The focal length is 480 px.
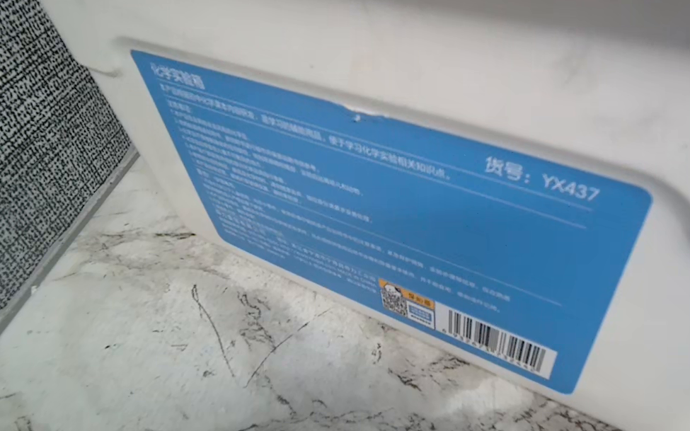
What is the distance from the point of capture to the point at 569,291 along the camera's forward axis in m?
0.133

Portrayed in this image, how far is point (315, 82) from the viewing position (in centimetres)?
13.3

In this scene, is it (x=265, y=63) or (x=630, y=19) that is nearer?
(x=630, y=19)

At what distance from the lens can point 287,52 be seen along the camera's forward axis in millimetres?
130

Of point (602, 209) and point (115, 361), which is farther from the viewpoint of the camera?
point (115, 361)

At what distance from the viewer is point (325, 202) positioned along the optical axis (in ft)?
0.576

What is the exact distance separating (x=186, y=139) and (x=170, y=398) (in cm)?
10.7

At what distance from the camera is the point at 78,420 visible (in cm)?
21.6

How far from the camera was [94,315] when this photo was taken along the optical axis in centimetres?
25.7

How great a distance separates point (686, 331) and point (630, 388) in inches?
1.62

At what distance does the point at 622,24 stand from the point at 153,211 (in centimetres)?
28.6

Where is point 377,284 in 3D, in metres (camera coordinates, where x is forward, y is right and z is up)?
(0.196, 0.015, -0.027)

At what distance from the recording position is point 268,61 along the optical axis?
5.39 inches

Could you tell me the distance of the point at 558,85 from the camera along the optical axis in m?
0.093

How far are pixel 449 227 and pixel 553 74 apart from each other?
61 mm

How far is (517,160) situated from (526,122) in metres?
0.012

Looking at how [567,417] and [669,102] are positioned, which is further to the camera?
[567,417]

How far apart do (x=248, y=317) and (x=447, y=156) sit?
15.3cm

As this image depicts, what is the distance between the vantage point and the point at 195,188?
231mm

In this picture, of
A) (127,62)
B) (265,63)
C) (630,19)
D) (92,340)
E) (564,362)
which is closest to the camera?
(630,19)

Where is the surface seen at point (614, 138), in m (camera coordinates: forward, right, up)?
(0.093, 0.056, 0.015)

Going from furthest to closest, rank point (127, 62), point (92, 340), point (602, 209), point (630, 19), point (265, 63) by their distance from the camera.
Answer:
1. point (92, 340)
2. point (127, 62)
3. point (265, 63)
4. point (602, 209)
5. point (630, 19)

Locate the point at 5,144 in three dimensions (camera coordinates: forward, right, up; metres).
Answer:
(0.343, -0.223, 0.043)
